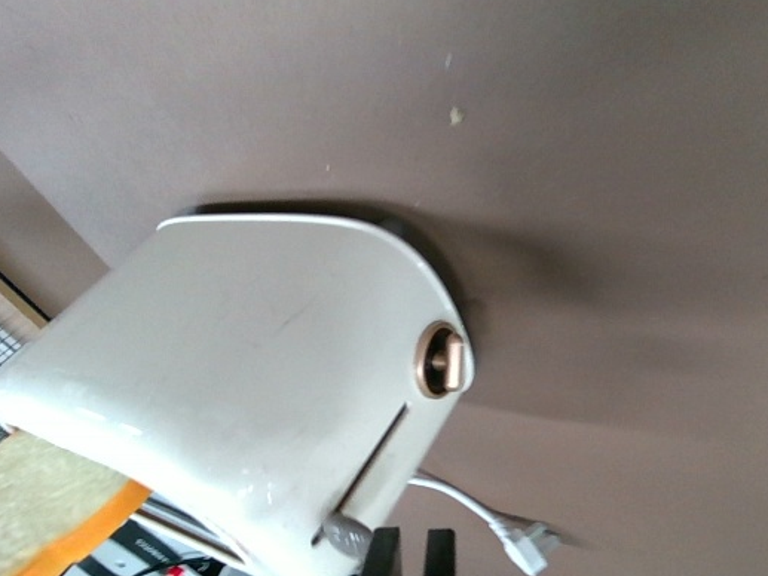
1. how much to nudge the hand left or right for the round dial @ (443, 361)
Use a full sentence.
To line the gripper up with the round dial @ (443, 361), it needs to move 0.5 cm right.
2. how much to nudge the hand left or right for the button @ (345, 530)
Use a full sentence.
To line the gripper up with the button @ (345, 530), it needs to move 3.3 cm left.
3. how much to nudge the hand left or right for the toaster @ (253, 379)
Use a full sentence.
To line the gripper up with the toaster @ (253, 379), it needs to move 7.0 cm left.
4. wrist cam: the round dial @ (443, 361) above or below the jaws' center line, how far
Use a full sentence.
The TCP, moving up or down in the tool frame to center on the round dial @ (443, 361), needs to go 3.0 cm up.
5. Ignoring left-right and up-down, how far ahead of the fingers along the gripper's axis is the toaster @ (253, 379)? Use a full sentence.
Only counting the approach direction, the toaster @ (253, 379) is forward of the fingertip plane by 7.8 cm.
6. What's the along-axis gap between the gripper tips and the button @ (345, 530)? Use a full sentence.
The forward distance from the fingertips along the tool axis to the button @ (345, 530) is 6.7 cm.
